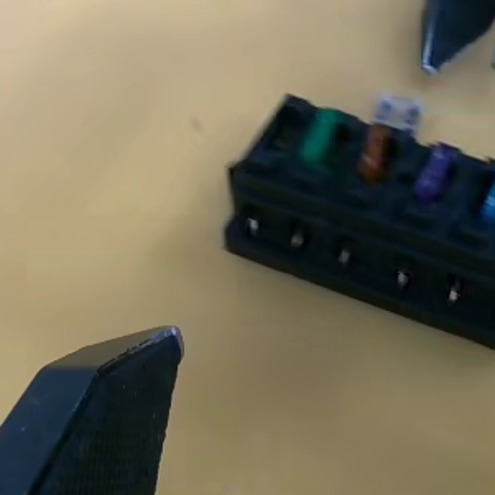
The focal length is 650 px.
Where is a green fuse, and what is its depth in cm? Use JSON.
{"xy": [321, 134], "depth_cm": 18.0}
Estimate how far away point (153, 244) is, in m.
0.193
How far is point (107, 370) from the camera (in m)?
0.074
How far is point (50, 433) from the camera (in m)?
0.065
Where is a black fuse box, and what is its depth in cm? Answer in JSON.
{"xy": [476, 275], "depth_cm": 17.1}
